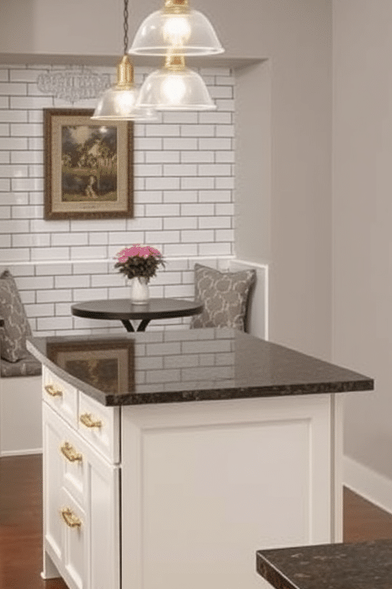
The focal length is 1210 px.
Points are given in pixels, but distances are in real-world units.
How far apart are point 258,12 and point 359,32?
22.4 inches

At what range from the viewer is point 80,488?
3.95 m

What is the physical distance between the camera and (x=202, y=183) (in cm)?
714

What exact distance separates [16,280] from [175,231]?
0.99 meters

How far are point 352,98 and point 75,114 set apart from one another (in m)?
1.69

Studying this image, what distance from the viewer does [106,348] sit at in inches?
168

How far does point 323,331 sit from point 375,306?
0.56 m

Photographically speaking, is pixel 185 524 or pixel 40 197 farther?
pixel 40 197

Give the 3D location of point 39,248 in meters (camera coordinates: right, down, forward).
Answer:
(-0.91, -0.27, 6.94)

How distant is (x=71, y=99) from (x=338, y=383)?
3.60 meters

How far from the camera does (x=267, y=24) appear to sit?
6.31 meters

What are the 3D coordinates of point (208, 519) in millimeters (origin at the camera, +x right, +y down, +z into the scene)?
(35, 658, 3548)

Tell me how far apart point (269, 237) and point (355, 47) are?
1093 mm

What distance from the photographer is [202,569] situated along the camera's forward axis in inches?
140

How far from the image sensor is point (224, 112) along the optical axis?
7.12 m

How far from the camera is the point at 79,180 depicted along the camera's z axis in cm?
697

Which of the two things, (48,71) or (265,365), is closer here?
(265,365)

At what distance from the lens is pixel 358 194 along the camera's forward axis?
242 inches

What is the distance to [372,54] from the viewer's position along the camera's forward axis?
19.4 feet

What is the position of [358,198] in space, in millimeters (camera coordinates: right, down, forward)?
(825, -490, 6130)

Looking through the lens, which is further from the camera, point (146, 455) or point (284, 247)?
point (284, 247)
